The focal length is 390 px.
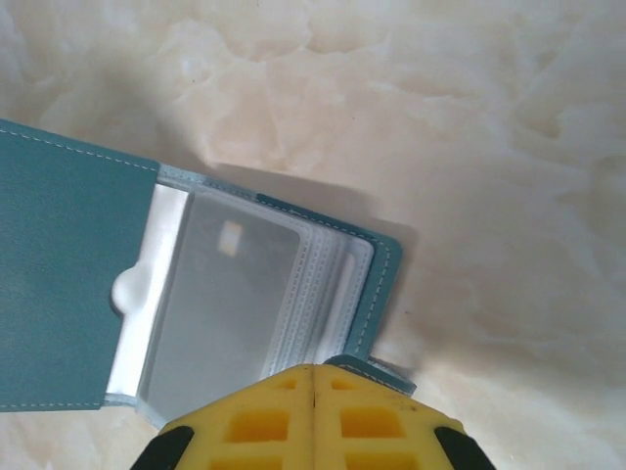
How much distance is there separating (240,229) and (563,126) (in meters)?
0.102

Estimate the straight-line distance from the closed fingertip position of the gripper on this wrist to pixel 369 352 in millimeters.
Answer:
41

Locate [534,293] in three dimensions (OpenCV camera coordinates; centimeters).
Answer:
(6.5, 1.6, 11.3)

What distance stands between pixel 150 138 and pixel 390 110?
0.341 feet

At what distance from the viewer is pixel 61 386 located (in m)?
0.136

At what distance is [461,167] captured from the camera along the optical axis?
12.0cm

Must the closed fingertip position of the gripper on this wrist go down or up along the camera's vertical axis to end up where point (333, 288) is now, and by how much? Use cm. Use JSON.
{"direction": "up", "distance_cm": 2.0}

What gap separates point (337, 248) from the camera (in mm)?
115

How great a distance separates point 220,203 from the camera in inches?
5.21

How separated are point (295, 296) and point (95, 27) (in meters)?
0.164

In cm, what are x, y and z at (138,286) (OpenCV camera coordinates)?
(-6.6, 1.8, 14.4)

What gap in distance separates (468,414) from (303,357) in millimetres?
55

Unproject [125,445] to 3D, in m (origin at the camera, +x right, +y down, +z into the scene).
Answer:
(-0.085, 0.094, 0.173)

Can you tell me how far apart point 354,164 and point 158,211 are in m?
0.073

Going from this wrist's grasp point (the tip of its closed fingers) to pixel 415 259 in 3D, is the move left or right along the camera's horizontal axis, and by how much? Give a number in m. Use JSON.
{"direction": "right", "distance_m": 0.033}

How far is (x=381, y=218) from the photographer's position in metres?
0.129

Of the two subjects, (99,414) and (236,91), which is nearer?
(236,91)

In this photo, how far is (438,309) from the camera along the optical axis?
0.123 meters

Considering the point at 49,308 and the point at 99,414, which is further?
the point at 99,414

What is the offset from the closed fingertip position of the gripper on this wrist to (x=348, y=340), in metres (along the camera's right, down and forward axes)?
(0.011, -0.003, 0.029)

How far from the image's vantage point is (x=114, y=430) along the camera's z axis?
0.576 ft

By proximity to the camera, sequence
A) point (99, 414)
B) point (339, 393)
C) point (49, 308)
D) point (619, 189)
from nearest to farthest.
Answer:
1. point (339, 393)
2. point (619, 189)
3. point (49, 308)
4. point (99, 414)

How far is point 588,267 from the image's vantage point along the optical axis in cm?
10.8

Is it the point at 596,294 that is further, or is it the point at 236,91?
the point at 236,91

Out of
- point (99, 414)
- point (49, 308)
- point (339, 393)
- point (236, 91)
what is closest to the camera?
point (339, 393)

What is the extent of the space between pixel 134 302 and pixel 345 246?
8.5 centimetres

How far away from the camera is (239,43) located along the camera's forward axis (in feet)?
0.489
